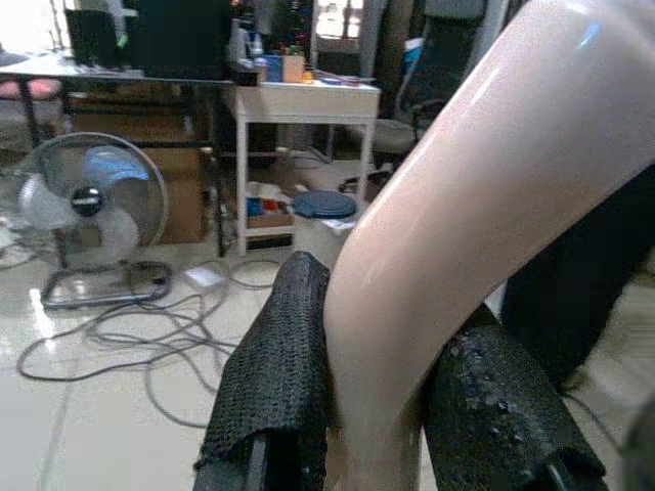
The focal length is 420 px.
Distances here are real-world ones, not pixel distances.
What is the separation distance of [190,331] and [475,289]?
4.097 ft

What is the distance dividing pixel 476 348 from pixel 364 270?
0.067 ft

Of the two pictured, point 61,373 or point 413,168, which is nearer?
point 413,168

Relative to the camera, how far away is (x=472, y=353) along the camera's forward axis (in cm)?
6.2

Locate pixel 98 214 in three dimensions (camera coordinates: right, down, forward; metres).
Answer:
(-0.664, -0.074, 1.205)

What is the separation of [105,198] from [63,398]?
547 mm

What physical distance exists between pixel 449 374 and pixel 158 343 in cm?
122.7

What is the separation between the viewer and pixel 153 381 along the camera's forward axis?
1.041 metres

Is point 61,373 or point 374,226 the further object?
point 61,373

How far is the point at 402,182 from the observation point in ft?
0.211

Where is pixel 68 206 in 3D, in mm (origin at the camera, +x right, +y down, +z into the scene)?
(-745, -97, 1191)

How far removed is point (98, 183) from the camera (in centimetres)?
122.2

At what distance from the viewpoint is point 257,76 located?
48.80 inches

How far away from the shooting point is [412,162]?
65mm

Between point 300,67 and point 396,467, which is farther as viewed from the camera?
point 300,67

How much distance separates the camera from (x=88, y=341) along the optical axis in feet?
3.719

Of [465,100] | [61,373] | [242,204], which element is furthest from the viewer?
[242,204]

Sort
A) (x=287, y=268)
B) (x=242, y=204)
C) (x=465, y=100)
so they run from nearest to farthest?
1. (x=465, y=100)
2. (x=287, y=268)
3. (x=242, y=204)

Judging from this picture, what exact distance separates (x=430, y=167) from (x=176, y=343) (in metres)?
1.223

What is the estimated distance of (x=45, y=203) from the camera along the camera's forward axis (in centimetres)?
117.9

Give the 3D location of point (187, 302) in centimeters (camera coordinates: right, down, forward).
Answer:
(-44.4, 20.0, 132.5)

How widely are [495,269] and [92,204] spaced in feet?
4.336

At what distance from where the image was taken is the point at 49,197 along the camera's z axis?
118.6 cm
